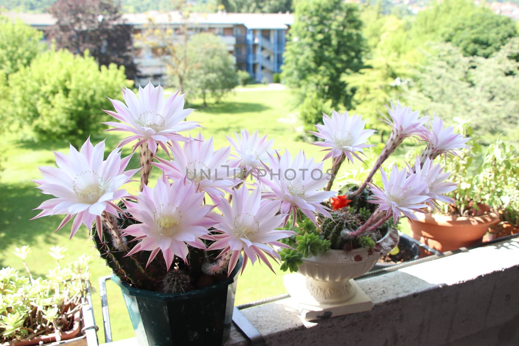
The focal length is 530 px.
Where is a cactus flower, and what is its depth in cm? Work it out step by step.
Position in the image: (84, 185)
Endpoints: (32, 218), (131, 155)
Size in pixels = sqrt((131 - 32)**2 + (218 - 155)**2) = 117 px
Actual size ~ 15.4 cm
Depth = focal length * actual size / size in pixels = 530 * 15.4 / 117 = 69.8 cm
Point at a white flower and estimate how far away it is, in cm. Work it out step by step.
Position in the image: (150, 117)
Endpoints: (103, 110), (200, 126)
Size in pixels = sqrt((200 - 103)**2 + (126 - 110)**2) = 98 px
Actual size ~ 13.4 cm
Depth = focal length * actual size / size in pixels = 530 * 13.4 / 98 = 72.5 cm
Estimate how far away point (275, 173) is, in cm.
74.0
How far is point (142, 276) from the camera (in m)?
0.75
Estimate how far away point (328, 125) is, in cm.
78.7
